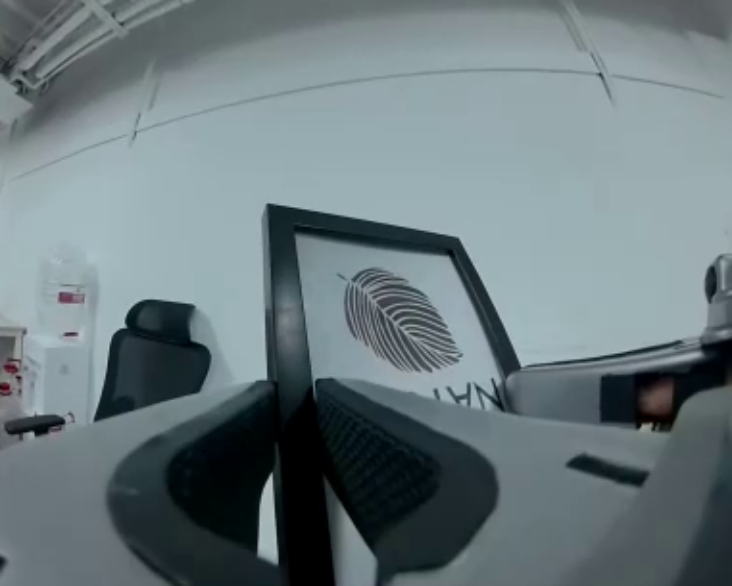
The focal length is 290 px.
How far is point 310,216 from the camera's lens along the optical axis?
0.15 meters

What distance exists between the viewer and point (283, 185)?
109.4 centimetres

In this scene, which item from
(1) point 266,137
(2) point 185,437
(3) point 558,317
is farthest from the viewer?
(1) point 266,137

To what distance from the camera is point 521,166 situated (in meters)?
0.99

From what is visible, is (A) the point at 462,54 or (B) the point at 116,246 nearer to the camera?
(A) the point at 462,54

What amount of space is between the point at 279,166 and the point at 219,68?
0.85 metres

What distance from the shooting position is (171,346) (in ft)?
3.34

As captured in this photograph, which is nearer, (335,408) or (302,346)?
(335,408)

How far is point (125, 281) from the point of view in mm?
1182

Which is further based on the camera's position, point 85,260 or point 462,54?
point 85,260

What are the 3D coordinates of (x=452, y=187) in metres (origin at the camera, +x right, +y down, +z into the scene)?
(0.323, -0.369, 1.017)

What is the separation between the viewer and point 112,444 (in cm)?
5.3

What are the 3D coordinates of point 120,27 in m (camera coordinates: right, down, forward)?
(-1.418, -1.602, 0.881)

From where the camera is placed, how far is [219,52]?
118.9 centimetres

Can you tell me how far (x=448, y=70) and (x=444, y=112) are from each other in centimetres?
22.9

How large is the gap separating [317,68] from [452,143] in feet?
2.40

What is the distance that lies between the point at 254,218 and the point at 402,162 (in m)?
0.64

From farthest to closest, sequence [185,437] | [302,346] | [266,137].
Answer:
1. [266,137]
2. [302,346]
3. [185,437]

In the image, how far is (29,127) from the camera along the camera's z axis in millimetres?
1506

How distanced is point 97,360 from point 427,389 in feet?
6.05

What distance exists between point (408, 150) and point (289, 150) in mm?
495

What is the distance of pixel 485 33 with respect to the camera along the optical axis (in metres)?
1.02

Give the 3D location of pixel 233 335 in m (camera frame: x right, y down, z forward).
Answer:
(-0.521, 0.185, 1.090)
